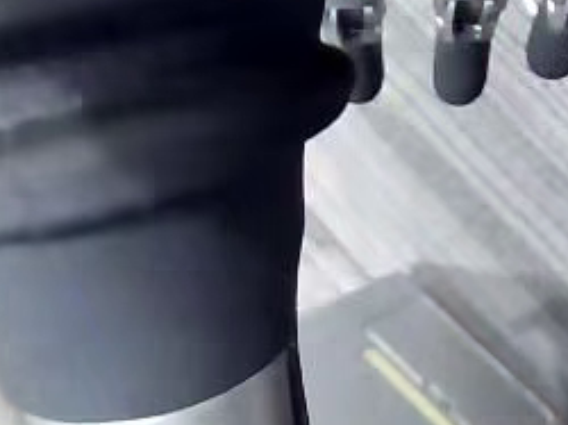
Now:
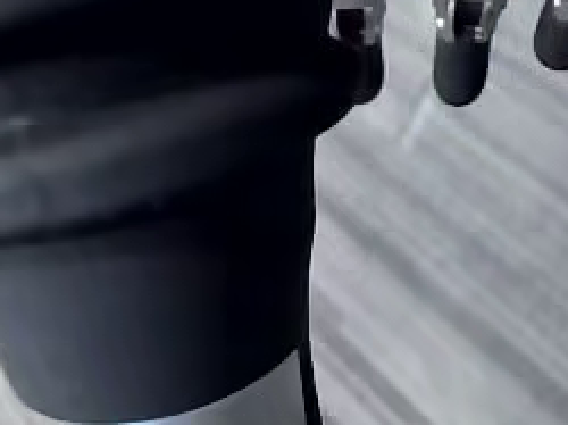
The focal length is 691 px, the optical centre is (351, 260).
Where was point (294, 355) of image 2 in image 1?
on the gripper
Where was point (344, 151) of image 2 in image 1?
out of view
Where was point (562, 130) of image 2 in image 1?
out of view
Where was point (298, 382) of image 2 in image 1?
on the gripper
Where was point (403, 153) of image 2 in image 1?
out of view
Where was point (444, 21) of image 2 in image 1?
on the gripper
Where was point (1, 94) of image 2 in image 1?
on the gripper
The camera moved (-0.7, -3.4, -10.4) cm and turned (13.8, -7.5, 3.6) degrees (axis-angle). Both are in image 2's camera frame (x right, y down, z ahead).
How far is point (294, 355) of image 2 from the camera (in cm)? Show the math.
In image 1: it moves with the camera, so can't triangulate
Depth by eye ≈ 6.8 cm
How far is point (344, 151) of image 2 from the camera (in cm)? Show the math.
In image 1: out of view, so can't triangulate
Depth by eye ≈ 74.5 cm
